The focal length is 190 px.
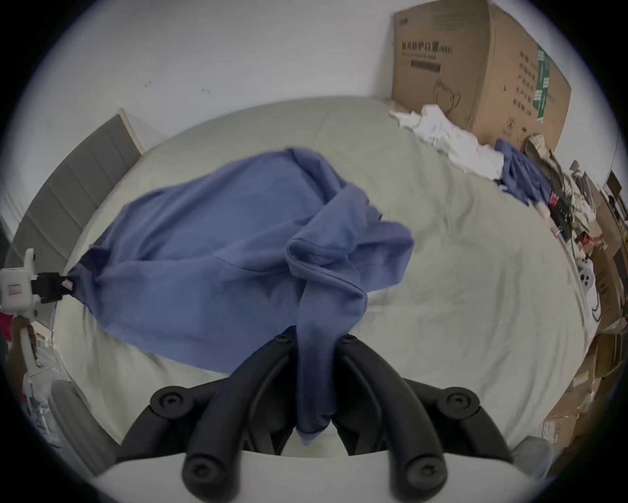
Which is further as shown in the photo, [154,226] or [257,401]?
[154,226]

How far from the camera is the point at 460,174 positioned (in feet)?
0.892

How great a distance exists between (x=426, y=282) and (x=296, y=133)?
0.423 meters

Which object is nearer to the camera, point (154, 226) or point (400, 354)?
point (400, 354)

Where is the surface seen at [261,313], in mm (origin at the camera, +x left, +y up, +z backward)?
(49, -57, -164)

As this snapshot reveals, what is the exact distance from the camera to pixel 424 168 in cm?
28.0

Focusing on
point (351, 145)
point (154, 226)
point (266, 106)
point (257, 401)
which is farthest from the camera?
point (266, 106)

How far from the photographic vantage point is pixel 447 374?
11.8 cm

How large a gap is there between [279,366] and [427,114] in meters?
0.633

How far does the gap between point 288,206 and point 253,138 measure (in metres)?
0.326

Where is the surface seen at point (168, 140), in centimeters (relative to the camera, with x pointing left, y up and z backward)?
(78.7, 60.8, -68.5)

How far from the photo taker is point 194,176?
0.335 metres

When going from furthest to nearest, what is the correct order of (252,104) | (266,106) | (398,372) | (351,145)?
(252,104), (266,106), (351,145), (398,372)

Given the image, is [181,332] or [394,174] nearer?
[181,332]

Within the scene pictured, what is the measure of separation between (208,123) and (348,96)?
68.6cm

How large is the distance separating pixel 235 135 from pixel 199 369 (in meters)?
0.561

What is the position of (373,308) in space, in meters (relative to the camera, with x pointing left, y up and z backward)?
(-0.055, -0.052, -0.163)

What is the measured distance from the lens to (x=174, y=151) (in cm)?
50.3

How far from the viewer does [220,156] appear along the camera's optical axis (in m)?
0.371

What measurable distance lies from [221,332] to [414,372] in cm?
18.3

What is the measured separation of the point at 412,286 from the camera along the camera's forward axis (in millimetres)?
171

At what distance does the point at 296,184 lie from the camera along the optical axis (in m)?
0.240

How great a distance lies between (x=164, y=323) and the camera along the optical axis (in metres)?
0.157
